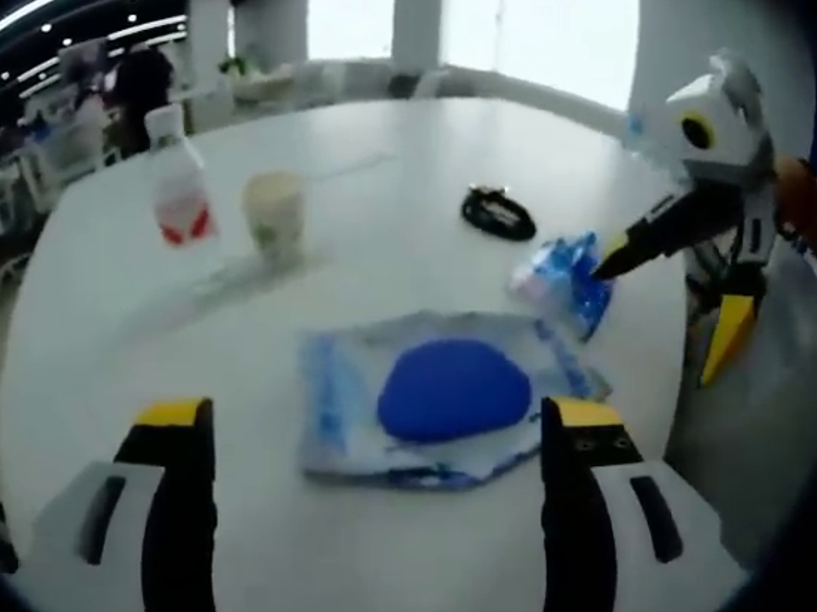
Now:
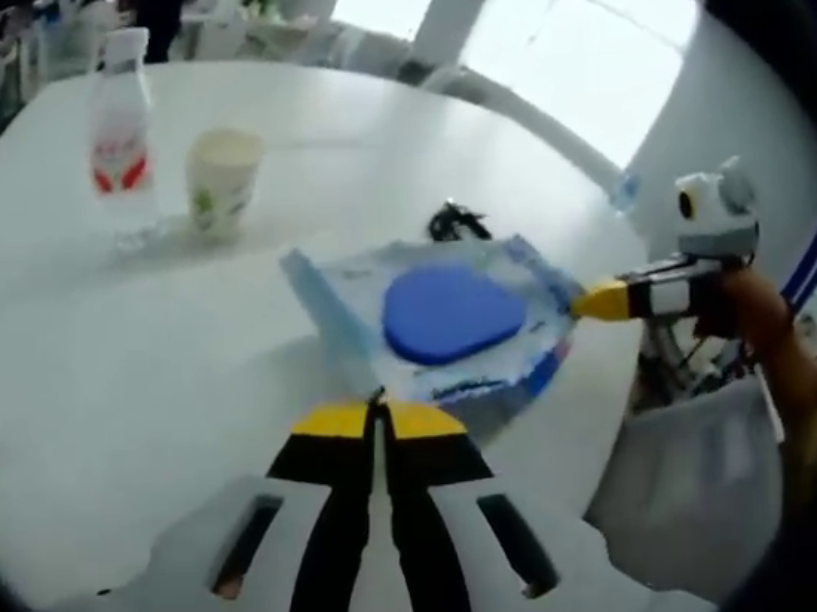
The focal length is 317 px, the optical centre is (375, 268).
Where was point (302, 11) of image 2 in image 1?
[278, 61]
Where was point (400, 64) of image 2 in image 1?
[388, 82]
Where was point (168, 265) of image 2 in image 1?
[247, 295]
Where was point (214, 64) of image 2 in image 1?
[221, 130]
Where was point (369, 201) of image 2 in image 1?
[403, 205]
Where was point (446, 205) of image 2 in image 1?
[470, 191]
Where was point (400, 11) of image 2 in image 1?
[369, 32]
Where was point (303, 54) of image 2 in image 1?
[296, 100]
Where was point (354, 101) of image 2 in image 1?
[360, 128]
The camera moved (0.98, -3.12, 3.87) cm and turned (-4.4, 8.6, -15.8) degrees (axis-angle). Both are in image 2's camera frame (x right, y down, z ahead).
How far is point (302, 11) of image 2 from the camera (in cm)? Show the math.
Same point in image 1: (278, 61)
Lens distortion: too large to triangulate
Estimated depth ≈ 362.7 cm
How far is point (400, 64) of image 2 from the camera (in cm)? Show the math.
Same point in image 1: (388, 82)
Lens distortion: too large to triangulate
Estimated depth ≈ 221.9 cm
